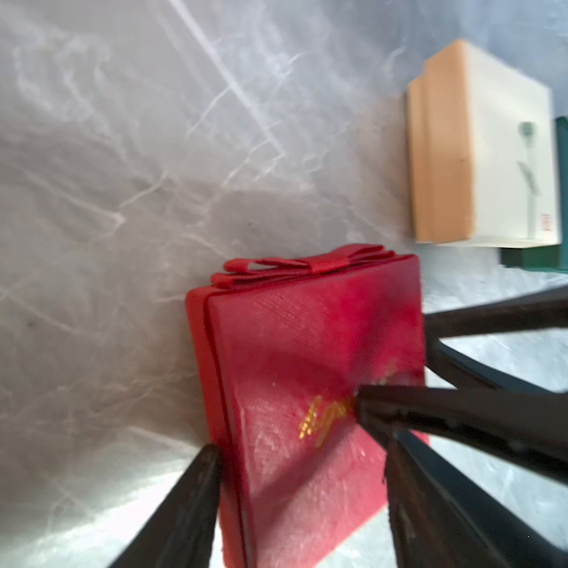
Prompt: Distance from the end of the fingers to the red jewelry box at (x=307, y=328), please.
Response: 0.037 m.

